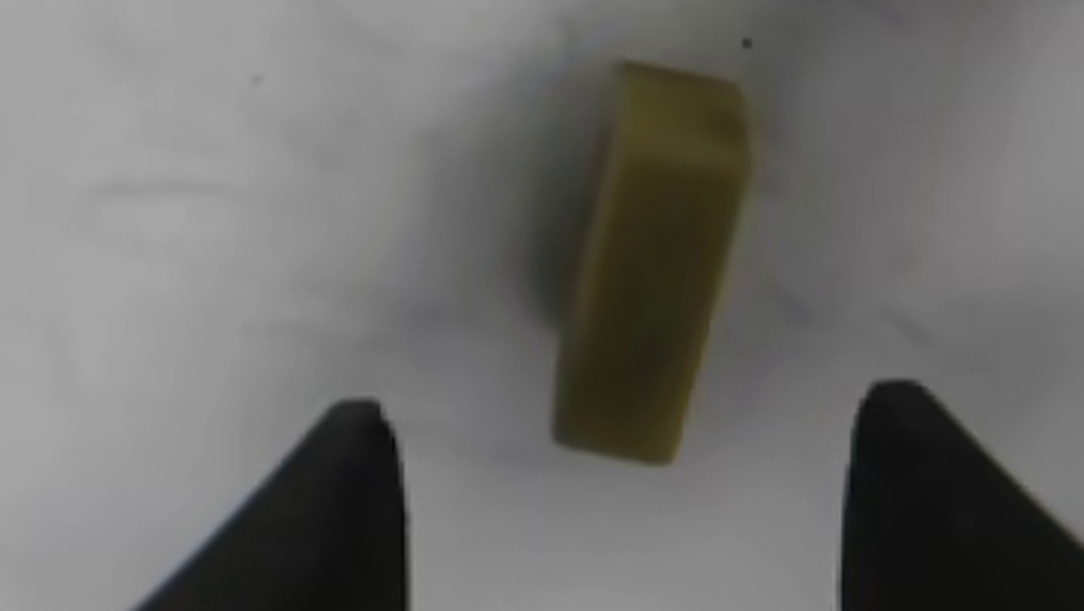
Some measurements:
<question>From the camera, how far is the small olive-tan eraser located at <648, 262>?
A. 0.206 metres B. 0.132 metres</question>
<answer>B</answer>
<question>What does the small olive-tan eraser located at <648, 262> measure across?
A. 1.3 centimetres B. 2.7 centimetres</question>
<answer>A</answer>
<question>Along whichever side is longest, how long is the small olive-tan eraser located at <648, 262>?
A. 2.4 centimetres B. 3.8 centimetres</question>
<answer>B</answer>
